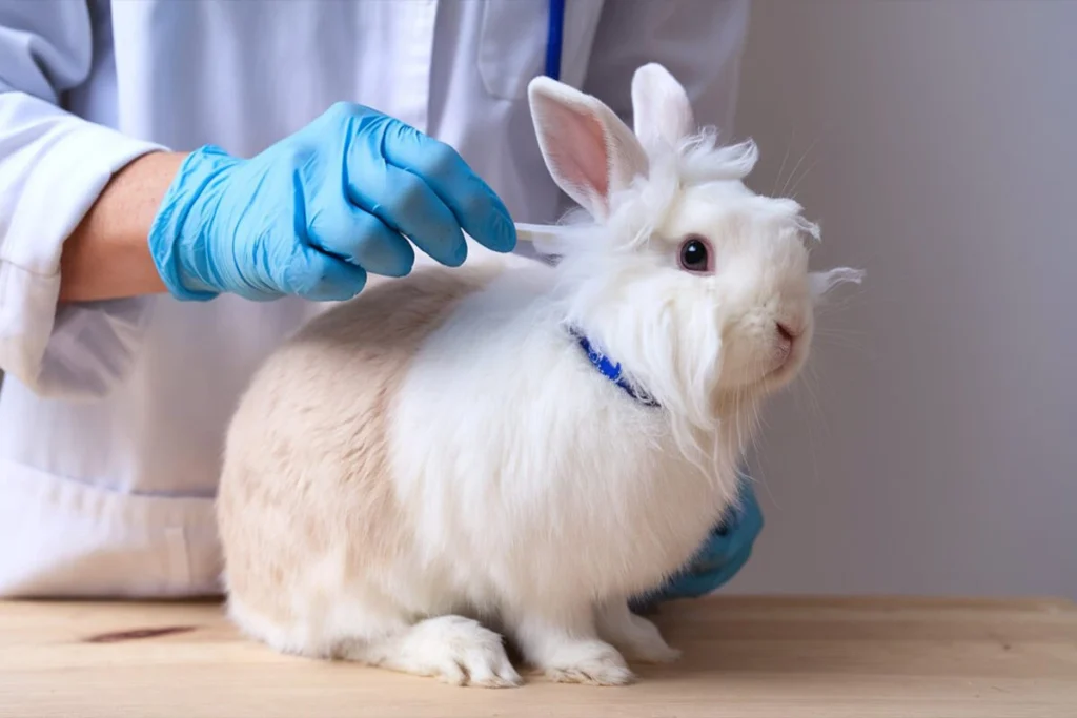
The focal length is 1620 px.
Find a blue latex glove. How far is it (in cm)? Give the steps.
Pixel: (320, 210)
Endpoints: (148, 239), (488, 187)
Span in pixels = √((488 - 148)² + (239 - 187)²) = 344 px
True span ≈ 16.3 cm
Depth = focal length · true span / span in pixels = 1620 · 16.3 / 344 = 76.8 cm
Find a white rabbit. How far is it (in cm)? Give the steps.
Pixel: (520, 422)
Endpoints: (273, 645), (769, 198)
Span in pixels = √((769 - 273)² + (645 - 198)²) = 668 px
True span ≈ 31.4 cm
Depth = focal length · true span / span in pixels = 1620 · 31.4 / 668 = 76.1 cm
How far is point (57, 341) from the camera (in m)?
0.87
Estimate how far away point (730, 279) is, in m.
0.73
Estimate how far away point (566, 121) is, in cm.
74.7
